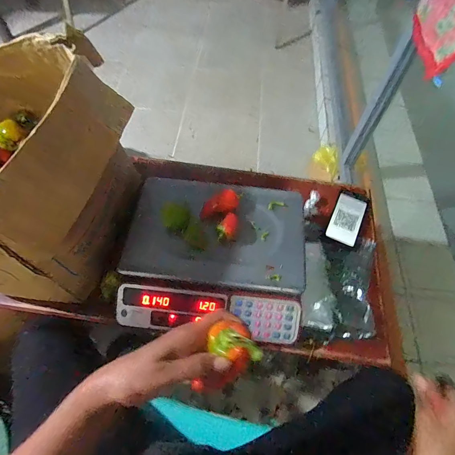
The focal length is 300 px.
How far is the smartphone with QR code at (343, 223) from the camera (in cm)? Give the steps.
Edge pixels: (354, 196), (337, 242)
Real span ~ 11.9 cm
Apparent span = sqrt((354 - 337)**2 + (242 - 196)**2) = 49 px
Depth = focal length * real span / apparent span = 300 * 11.9 / 49 = 72.9 cm
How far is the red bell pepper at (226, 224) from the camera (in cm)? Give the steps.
Edge pixels: (228, 212), (228, 240)
Real span ~ 5.3 cm
Apparent span = 240 - 212 = 28 px
Depth = focal length * real span / apparent span = 300 * 5.3 / 28 = 56.8 cm
